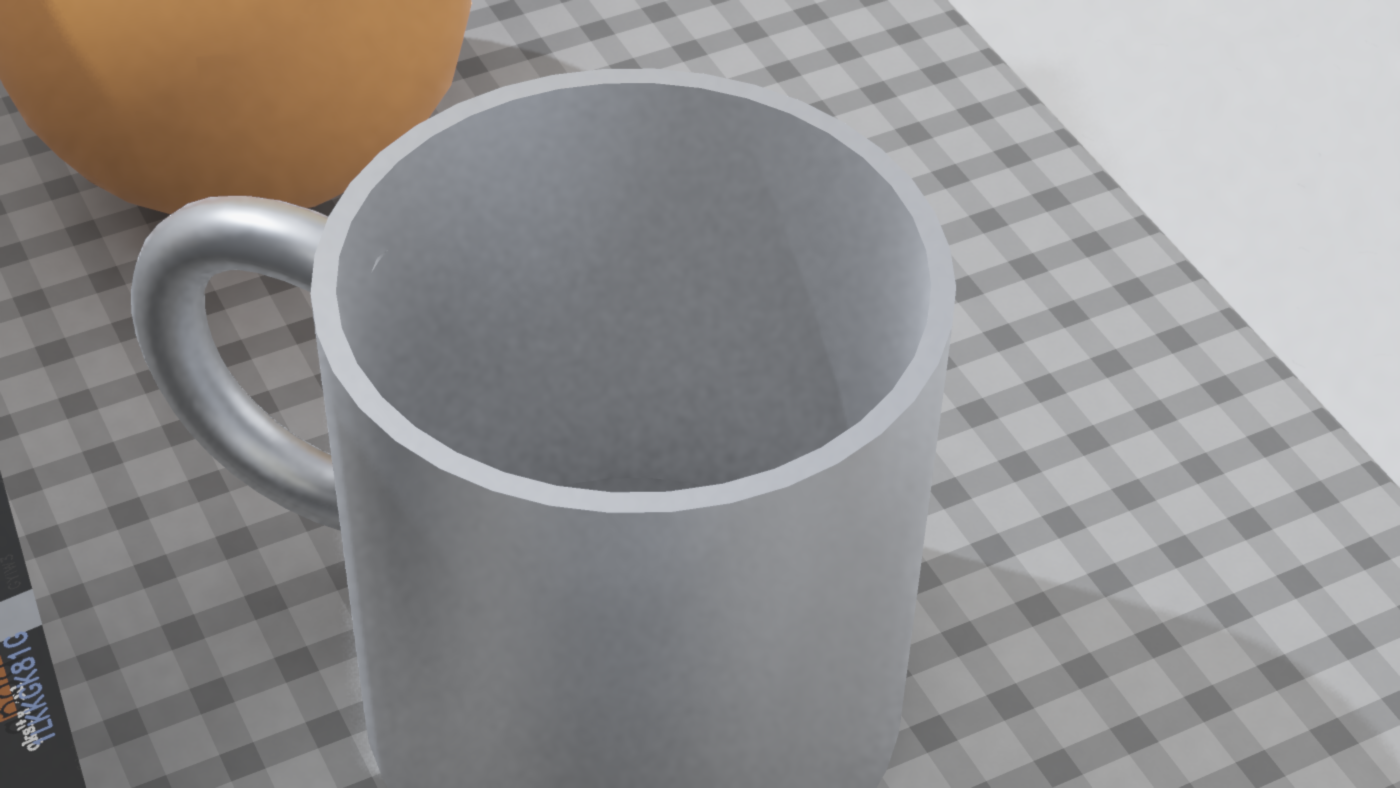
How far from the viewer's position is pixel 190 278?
0.33 metres

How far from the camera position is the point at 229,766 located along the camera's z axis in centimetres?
35.0

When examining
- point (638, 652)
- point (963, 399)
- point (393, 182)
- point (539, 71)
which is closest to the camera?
point (638, 652)

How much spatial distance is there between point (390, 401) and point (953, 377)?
107 millimetres

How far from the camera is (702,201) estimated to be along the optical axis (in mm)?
342

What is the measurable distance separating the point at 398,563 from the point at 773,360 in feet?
0.26

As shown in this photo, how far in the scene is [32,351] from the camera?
1.333 ft

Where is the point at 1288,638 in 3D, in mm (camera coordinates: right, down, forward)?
(87, 36, 370)

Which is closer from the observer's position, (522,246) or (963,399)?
(522,246)

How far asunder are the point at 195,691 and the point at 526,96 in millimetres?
101

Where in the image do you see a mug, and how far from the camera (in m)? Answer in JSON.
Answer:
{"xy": [606, 364], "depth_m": 0.366}

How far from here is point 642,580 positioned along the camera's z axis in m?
0.28

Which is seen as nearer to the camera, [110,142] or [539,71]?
[110,142]

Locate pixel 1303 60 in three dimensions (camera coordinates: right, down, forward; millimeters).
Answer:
(365, -202, 1508)

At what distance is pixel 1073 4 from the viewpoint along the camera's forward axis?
154.2cm

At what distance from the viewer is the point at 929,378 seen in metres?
0.29

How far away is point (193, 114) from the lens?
0.38 meters

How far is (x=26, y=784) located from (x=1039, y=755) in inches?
5.51
